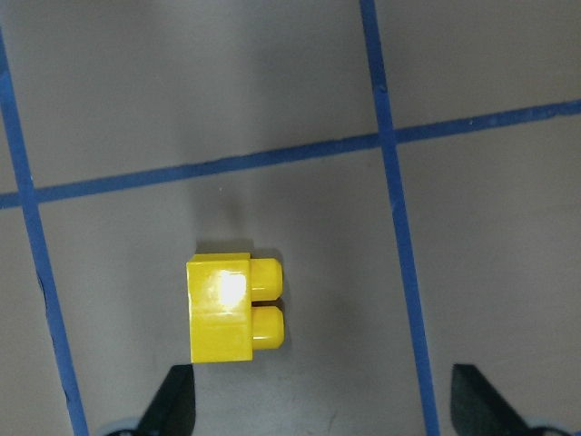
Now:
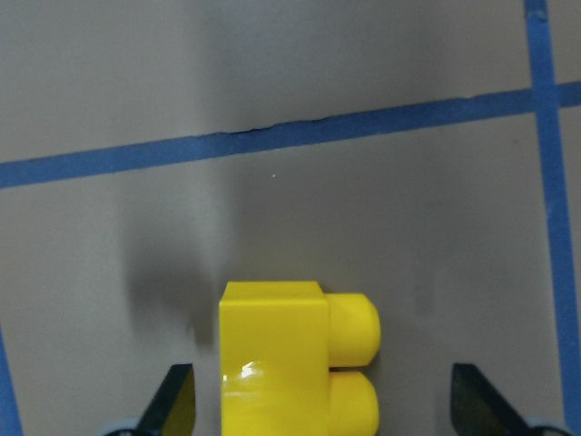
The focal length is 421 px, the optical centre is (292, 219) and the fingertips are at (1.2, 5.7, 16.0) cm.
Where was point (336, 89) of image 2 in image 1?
[257, 135]
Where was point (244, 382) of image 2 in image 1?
[201, 309]
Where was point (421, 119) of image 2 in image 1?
[310, 153]
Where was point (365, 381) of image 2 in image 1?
[276, 310]
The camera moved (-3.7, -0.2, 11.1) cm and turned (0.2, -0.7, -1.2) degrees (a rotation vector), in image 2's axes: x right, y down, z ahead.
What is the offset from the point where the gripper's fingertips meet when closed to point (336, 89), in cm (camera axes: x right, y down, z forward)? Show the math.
Match in image 1: (257, 135)
Lens distortion: small
Without the rotation = (257, 135) rotated by (-0.2, 0.7, 1.2) degrees = (264, 136)
Shift in x = 264 - 336 = -72 px
Pixels from centre = 264 - 292 = -28 px
Depth = (focal length * move right - pixels from centre * move ahead) / shift = (421 * (-3.7) - (-28) * 11.1) / (-72) = (-1557.7 - (-310.8)) / (-72) = -1246.9 / (-72) = 17.3 cm
Right of the camera = (x - centre x) * depth / focal length = (336 - 292) * 17.3 / 421 = 1.8 cm
Down from the camera = (y - centre y) * depth / focal length = (89 - 219) * 17.3 / 421 = -5.3 cm
Offset = (right, down, depth) - fingertips = (1.8, -5.3, 17.3) - (1.2, 5.7, 16.0) = (0.6, -11.0, 1.3) cm
Is that point where the fingertips would close? no
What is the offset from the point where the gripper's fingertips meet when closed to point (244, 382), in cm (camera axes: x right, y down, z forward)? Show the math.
Match in image 1: (201, 309)
Lens distortion: small
Without the rotation = (201, 309) rotated by (-0.2, 0.7, 1.2) degrees = (204, 308)
Shift in y = 308 - 382 = -74 px
Pixels from centre = 308 - 219 = 89 px
Depth = (focal length * move down - pixels from centre * move ahead) / shift = (421 * (-0.2) - 89 * 11.1) / (-74) = (-84.2 - 987.9) / (-74) = -1072.1 / (-74) = 14.5 cm
Right of the camera = (x - centre x) * depth / focal length = (244 - 292) * 14.5 / 421 = -1.7 cm
Down from the camera = (y - centre y) * depth / focal length = (382 - 219) * 14.5 / 421 = 5.6 cm
Offset = (right, down, depth) - fingertips = (-1.7, 5.6, 14.5) - (1.2, 5.7, 16.0) = (-2.9, -0.1, -1.5) cm
Is that point where the fingertips would close? maybe
